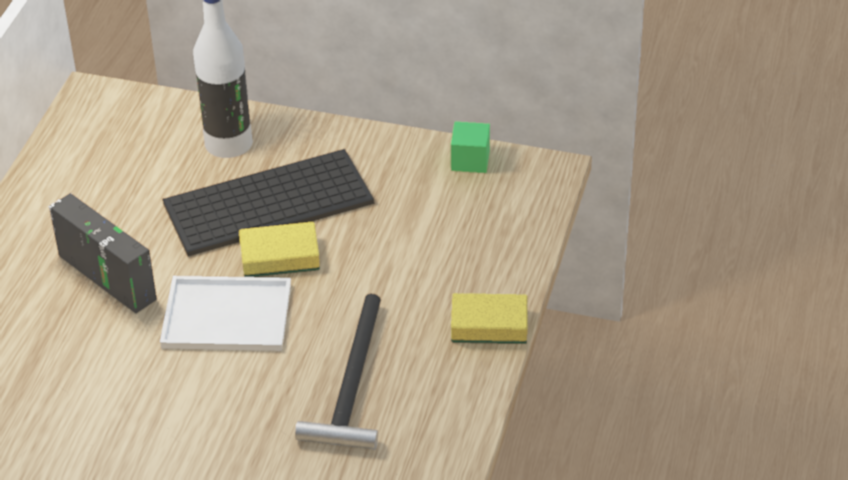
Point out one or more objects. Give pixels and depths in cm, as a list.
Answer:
- cube (470, 147): 306.7 cm

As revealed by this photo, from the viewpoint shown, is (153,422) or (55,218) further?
(55,218)

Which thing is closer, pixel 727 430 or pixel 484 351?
pixel 484 351

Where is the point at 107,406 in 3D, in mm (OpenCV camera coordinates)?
(-440, 232, 2759)

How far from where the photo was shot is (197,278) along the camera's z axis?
2.923m

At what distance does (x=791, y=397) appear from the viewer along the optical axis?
12.191 ft

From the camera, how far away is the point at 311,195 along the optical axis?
3046 millimetres

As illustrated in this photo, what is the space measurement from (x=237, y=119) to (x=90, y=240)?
35.1cm

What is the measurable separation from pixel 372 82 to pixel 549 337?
62.3 centimetres

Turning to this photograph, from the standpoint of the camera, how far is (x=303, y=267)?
293.9 centimetres

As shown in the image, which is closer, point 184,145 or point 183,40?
point 184,145

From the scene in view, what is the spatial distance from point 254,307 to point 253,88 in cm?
91.0

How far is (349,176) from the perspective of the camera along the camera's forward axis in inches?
121.11

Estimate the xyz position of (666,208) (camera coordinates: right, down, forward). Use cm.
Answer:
(50.2, -6.5, 410.4)

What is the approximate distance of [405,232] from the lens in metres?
3.006

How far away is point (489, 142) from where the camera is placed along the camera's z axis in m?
3.116

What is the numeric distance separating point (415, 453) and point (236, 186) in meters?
0.599

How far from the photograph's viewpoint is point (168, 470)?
267.2 centimetres
